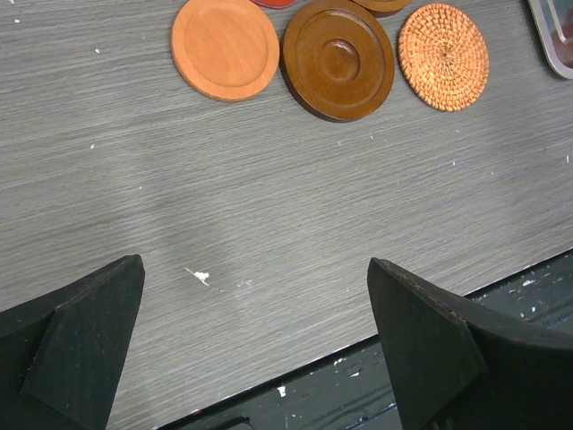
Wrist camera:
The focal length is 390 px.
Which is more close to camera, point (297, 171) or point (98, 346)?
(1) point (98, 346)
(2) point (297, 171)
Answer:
1
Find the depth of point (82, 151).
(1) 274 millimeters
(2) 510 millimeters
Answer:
1
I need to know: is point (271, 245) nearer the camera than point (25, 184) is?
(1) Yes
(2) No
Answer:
2
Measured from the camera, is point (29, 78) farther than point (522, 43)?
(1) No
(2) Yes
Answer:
1
